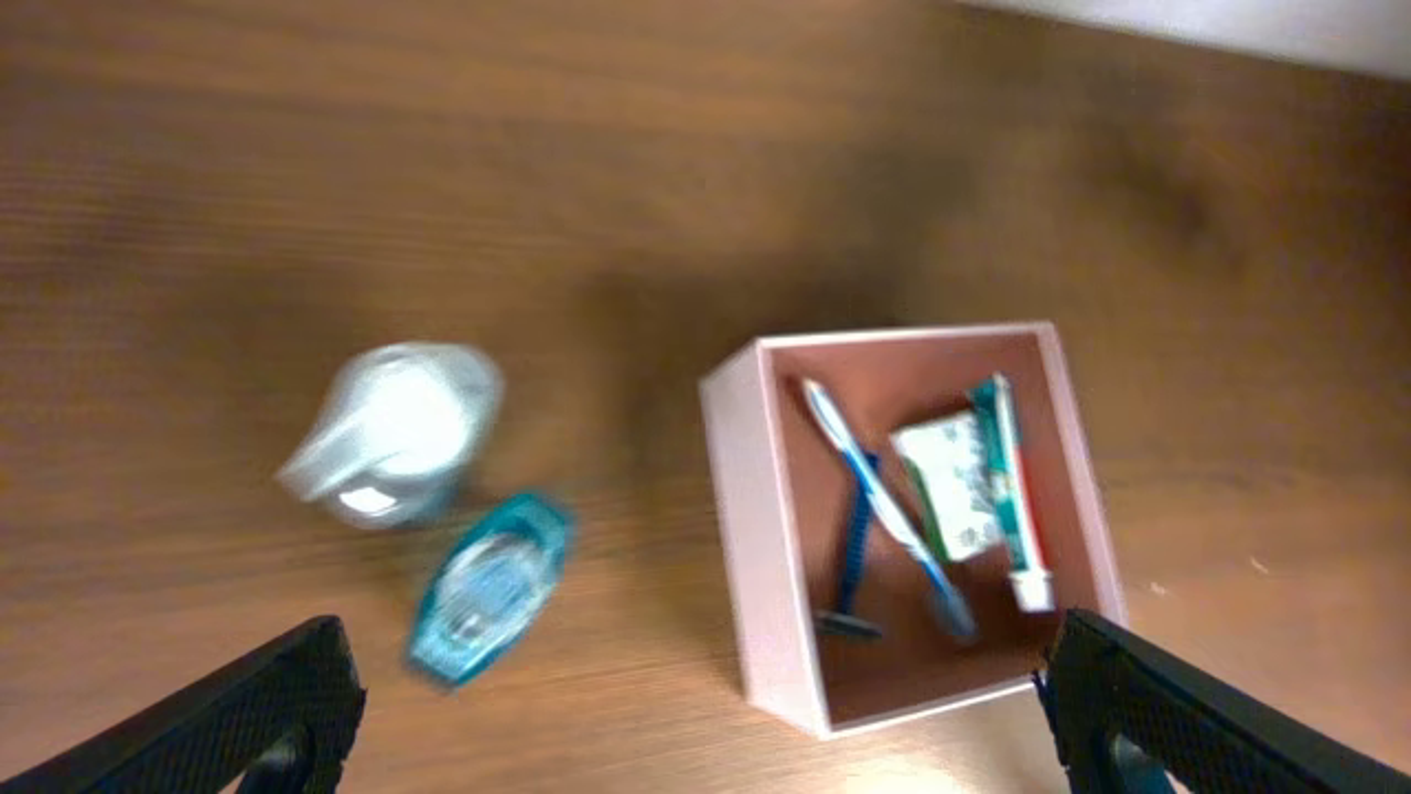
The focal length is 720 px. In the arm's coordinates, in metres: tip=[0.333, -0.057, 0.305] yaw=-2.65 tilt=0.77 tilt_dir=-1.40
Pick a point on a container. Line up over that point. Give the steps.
Container: pixel (750, 578)
Going straight down, the gripper lands at: (534, 606)
Gap right in the picture ~ 0.112 m
Gap up in the picture ~ 0.016 m
Picture right, in the arm's axes = (cos(yaw), sin(yaw)) = (cos(-2.65), sin(-2.65)) = (-0.882, -0.472)
Picture up, in the arm's axes = (-sin(yaw), cos(yaw)) = (0.472, -0.882)
Move = gap right * picture right + gap up * picture up = 0.112 * (-0.882, -0.472) + 0.016 * (0.472, -0.882) = (-0.091, -0.067) m
Target = tip + move = (0.333, -0.057) + (-0.091, -0.067) = (0.242, -0.124) m
Length of the move = sqrt((-0.091)**2 + (-0.067)**2) = 0.113 m
Lined up before the move (within 0.02 m)? 0.113 >= 0.02, so no
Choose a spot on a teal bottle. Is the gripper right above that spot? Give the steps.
Teal bottle: pixel (488, 583)
Going straight down, the gripper lands at: (534, 606)
Gap right in the picture ~ -0.027 m
Gap up in the picture ~ 0.010 m
Picture right, in the arm's axes = (cos(yaw), sin(yaw)) = (cos(-2.65), sin(-2.65)) = (-0.882, -0.472)
Picture up, in the arm's axes = (-sin(yaw), cos(yaw)) = (0.472, -0.882)
Move = gap right * picture right + gap up * picture up = -0.027 * (-0.882, -0.472) + 0.010 * (0.472, -0.882) = (0.029, 0.004) m
Target = tip + move = (0.333, -0.057) + (0.029, 0.004) = (0.362, -0.053) m
Length of the move = sqrt(0.029**2 + 0.004**2) = 0.029 m
Lined up (within 0.02 m)? 0.029 >= 0.02, so no
